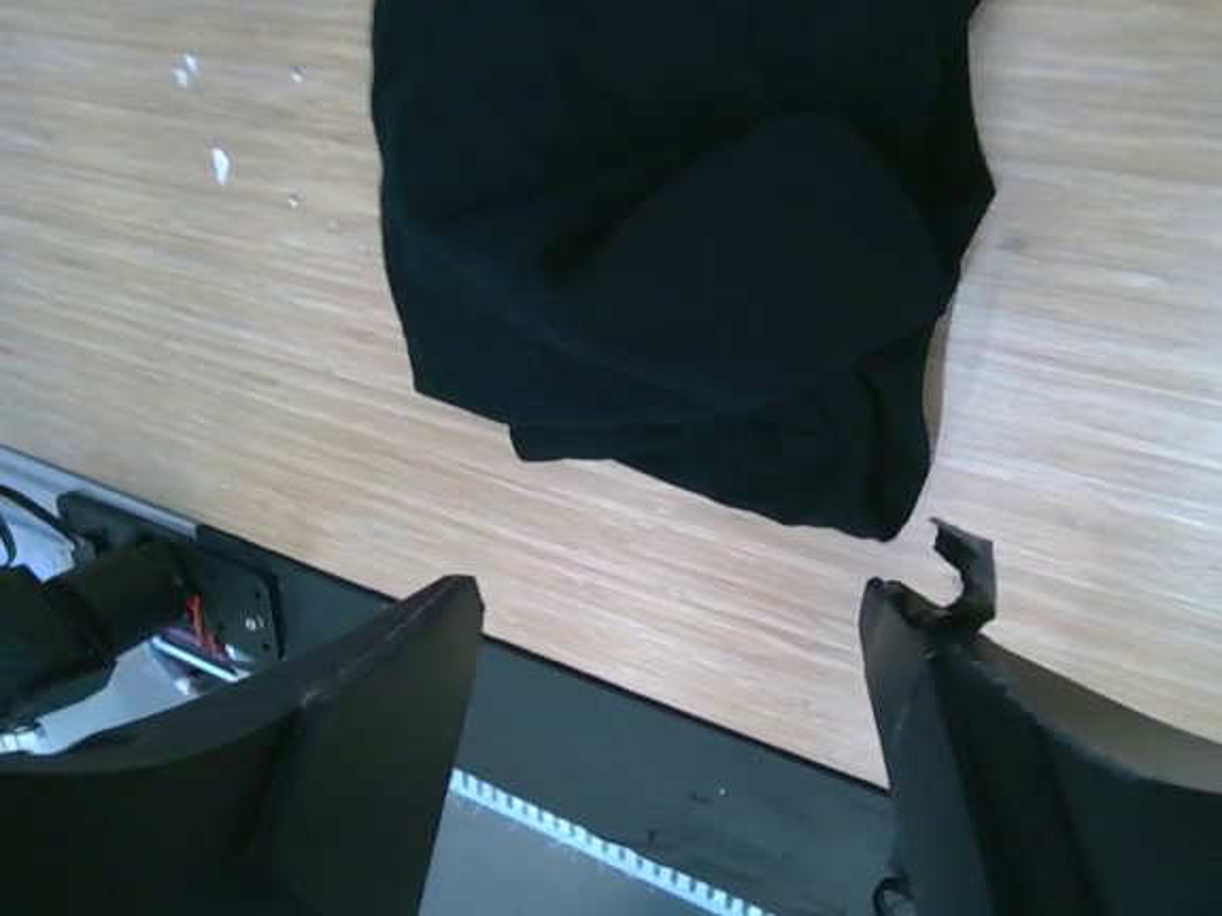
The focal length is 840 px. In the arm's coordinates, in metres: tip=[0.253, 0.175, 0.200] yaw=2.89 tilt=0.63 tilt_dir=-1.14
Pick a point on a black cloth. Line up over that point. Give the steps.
Black cloth: at (683, 205)
Spot straight below the gripper: (877, 375)
Gap right in the image ≈ -0.052 m
Gap up in the image ≈ 0.058 m
Image right, in the arm's axes = (cos(yaw), sin(yaw)) = (cos(2.89), sin(2.89)) = (-0.969, 0.249)
Image up, in the arm's axes = (-sin(yaw), cos(yaw)) = (-0.249, -0.969)
Move = gap right · image right + gap up · image up = -0.052 · (-0.969, 0.249) + 0.058 · (-0.249, -0.969) = (0.036, -0.069) m
Goal = tip + move = (0.253, 0.175) + (0.036, -0.069) = (0.289, 0.106) m
Length of the move = √(0.036² + (-0.069)²) = 0.078 m
Already lined up (within 0.02 m)? 0.078 ≥ 0.02, so no
